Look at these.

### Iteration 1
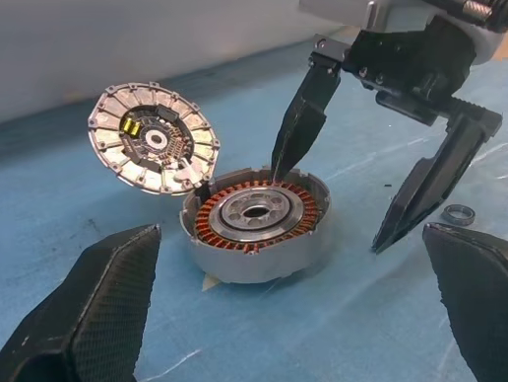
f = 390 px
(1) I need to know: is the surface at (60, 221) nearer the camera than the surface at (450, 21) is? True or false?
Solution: False.

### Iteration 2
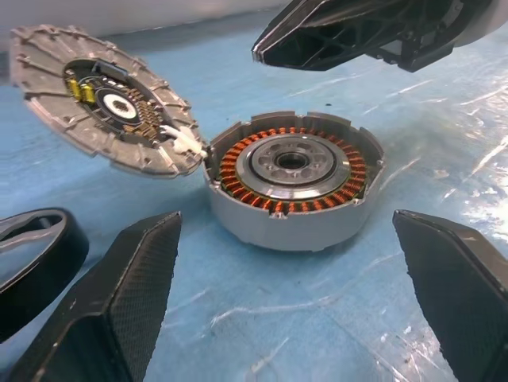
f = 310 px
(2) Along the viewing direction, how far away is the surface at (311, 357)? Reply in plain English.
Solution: Somewhere near 121 millimetres.
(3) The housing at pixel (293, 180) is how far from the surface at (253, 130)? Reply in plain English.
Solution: Best guess: 58 millimetres.
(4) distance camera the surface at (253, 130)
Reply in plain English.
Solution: It's 198 millimetres away.

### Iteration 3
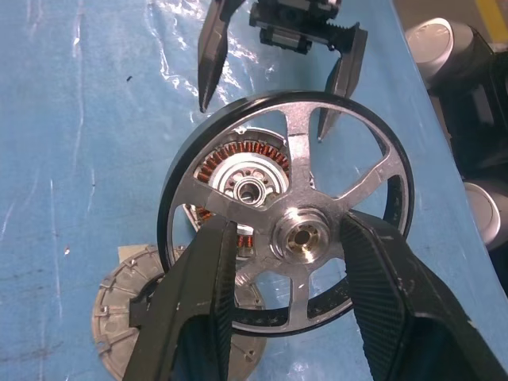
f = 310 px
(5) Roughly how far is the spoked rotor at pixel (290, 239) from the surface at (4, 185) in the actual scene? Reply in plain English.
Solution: Best guess: 249 millimetres.
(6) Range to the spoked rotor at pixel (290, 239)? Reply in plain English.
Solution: The camera is 101 millimetres from the spoked rotor at pixel (290, 239).
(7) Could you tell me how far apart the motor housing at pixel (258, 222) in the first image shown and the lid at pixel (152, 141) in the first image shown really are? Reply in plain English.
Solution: About 99 millimetres apart.
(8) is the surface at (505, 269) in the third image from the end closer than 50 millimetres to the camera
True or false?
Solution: False.
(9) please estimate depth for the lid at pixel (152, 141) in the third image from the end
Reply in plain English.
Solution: The depth is 270 millimetres.
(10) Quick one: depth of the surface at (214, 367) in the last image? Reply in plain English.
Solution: 68 millimetres or so.
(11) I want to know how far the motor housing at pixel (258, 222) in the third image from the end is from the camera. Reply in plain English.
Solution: It's roughly 232 millimetres from the lens.
